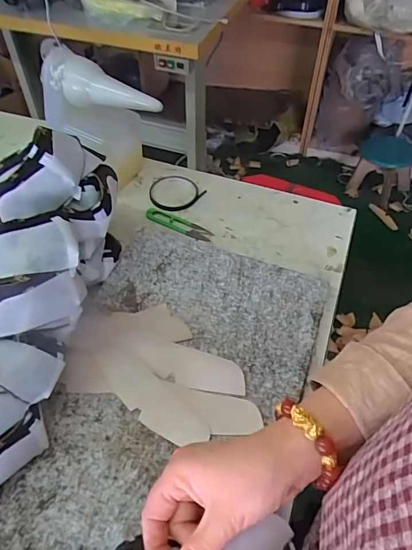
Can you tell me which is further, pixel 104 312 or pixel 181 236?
pixel 181 236

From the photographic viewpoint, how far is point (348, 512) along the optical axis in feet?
0.760

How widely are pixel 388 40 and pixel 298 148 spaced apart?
0.580 meters

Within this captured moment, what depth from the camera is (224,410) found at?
49.9cm

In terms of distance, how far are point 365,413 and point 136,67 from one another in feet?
6.814

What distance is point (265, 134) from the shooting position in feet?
6.301

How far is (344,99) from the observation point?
1.739 meters

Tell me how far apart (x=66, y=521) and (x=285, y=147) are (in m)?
1.836

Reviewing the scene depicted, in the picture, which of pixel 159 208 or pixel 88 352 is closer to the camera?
pixel 88 352

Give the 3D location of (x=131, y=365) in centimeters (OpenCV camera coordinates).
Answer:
(-9.1, 11.0, 53.1)

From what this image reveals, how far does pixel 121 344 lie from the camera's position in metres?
0.543

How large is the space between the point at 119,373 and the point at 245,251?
0.285 meters

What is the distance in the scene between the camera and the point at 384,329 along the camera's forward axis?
330mm

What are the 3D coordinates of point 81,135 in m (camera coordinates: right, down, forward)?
(-0.202, -0.225, 0.705)

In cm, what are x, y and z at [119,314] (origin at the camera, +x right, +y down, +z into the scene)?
(-11.3, 5.1, 57.0)

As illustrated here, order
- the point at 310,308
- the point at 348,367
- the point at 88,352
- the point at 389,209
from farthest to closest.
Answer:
the point at 389,209 → the point at 310,308 → the point at 88,352 → the point at 348,367

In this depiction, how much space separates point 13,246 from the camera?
1.307 feet

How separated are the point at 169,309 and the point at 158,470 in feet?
0.671

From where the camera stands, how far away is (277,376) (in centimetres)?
52.9

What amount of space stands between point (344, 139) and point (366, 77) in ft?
1.027

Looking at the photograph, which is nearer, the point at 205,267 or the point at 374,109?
the point at 205,267

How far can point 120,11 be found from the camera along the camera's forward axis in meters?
1.225

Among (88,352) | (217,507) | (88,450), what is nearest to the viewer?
(217,507)
